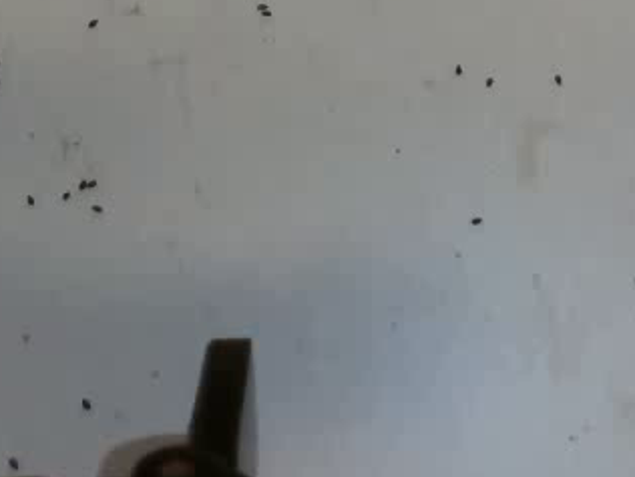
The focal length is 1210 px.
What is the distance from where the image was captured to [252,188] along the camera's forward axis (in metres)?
0.341

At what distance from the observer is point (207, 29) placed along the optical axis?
1.171 ft

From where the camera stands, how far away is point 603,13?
356 millimetres

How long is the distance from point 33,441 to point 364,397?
87 mm

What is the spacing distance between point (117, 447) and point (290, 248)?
7.5 centimetres

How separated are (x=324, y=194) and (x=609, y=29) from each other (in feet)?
0.320

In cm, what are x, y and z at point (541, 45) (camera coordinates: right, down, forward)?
(6.5, -5.6, 35.4)

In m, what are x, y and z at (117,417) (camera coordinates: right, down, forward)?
(-0.052, 0.047, 0.322)

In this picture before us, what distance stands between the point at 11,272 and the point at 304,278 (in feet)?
0.265

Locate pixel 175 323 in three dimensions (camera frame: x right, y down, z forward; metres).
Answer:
(-0.038, 0.023, 0.329)

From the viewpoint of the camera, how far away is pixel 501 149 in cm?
34.4

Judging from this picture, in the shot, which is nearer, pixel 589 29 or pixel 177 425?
pixel 177 425

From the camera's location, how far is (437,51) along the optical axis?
353 millimetres

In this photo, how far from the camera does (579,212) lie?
0.338m

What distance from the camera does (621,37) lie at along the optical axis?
1.160ft

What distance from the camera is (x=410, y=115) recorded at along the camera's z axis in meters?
0.347

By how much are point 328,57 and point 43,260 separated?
100 millimetres

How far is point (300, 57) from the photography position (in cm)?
35.4

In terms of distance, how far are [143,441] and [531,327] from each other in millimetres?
106
